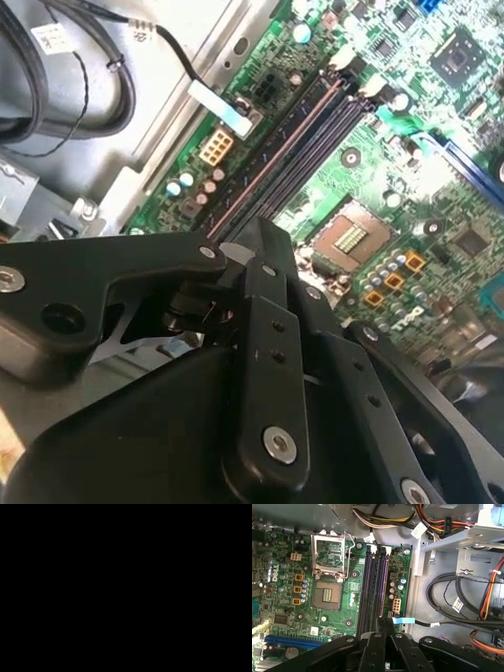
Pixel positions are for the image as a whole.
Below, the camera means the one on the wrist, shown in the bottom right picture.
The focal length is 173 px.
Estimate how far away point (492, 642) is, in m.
0.269
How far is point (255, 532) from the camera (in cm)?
24.3
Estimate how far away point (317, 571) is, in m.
0.256
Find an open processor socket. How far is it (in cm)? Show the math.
Position in the image: (329, 594)
Edge pixels: (313, 594), (340, 597)
Apparent size = √((340 - 313)² + (597 - 594)²) = 27 px
Real size ≈ 4.1 cm
Depth = focal length × real size / apparent size = 173 × 4.1 / 27 = 26.3 cm
